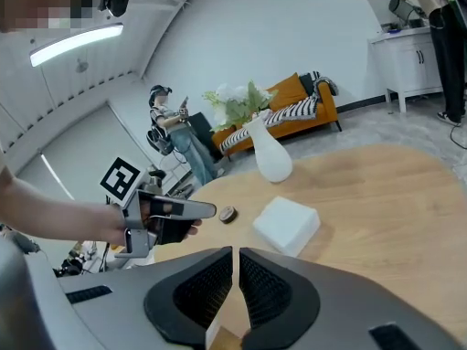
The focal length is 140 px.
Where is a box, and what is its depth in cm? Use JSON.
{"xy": [287, 224], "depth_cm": 22.9}
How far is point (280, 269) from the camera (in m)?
0.07
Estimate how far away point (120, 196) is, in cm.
16.0
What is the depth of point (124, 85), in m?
2.11
